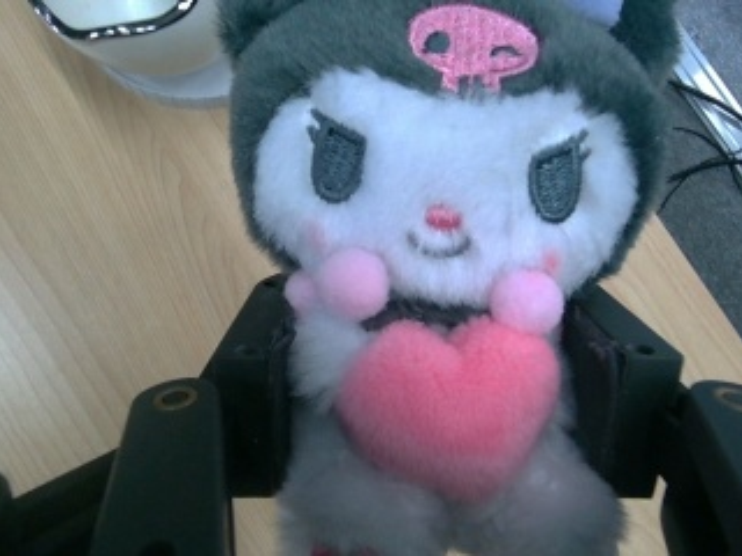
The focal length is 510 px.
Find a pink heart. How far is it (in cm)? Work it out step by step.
Position in the image: (444, 399)
Opposite edges: (355, 360), (537, 435)
Size in pixels = sqrt((537 - 355)**2 + (435 - 360)**2) = 197 px
Physical size ~ 2.9 cm
Depth = focal length * physical size / size in pixels = 510 * 2.9 / 197 = 7.5 cm
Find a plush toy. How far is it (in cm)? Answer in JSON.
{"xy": [448, 121], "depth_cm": 7.1}
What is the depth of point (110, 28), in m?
0.251
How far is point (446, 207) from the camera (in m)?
0.072
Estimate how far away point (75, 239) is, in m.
0.315
